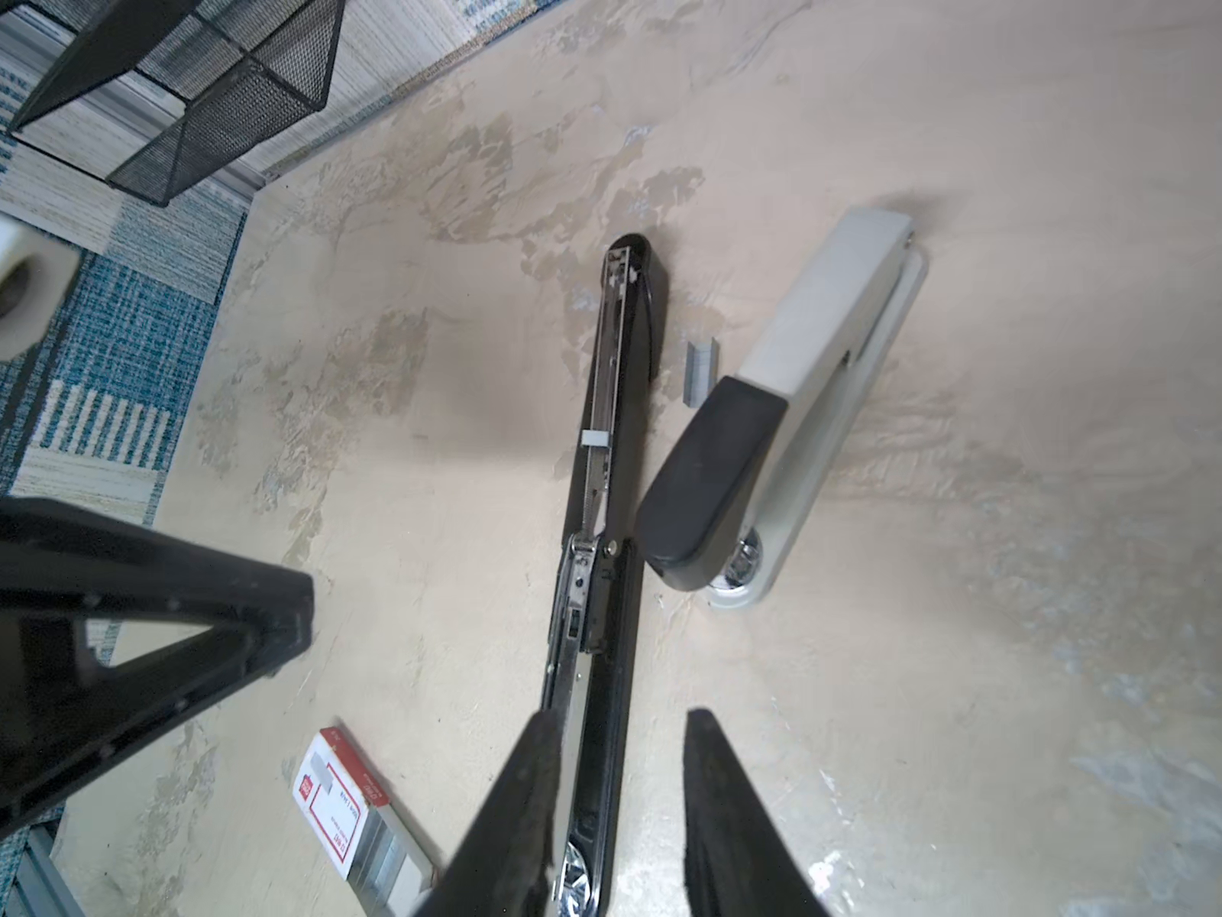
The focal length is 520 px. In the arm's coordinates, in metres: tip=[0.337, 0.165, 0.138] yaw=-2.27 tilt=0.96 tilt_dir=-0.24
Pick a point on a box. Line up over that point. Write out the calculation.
Box: pixel (351, 816)
Spot straight below the gripper: (791, 699)
Offset right in the picture ≈ -0.240 m
Offset up in the picture ≈ -0.061 m
Picture right, in the arm's axes = (cos(yaw), sin(yaw)) = (cos(-2.27), sin(-2.27)) = (-0.644, -0.765)
Picture up, in the arm's axes = (-sin(yaw), cos(yaw)) = (0.765, -0.644)
Move = offset right · picture right + offset up · picture up = -0.240 · (-0.644, -0.765) + (-0.061) · (0.765, -0.644) = (0.108, 0.223) m
Goal = tip + move = (0.337, 0.165) + (0.108, 0.223) = (0.445, 0.388) m
Distance to move = √(0.108² + 0.223²) = 0.248 m
Lined up to begin with (within 0.02 m)? 0.248 ≥ 0.02, so no
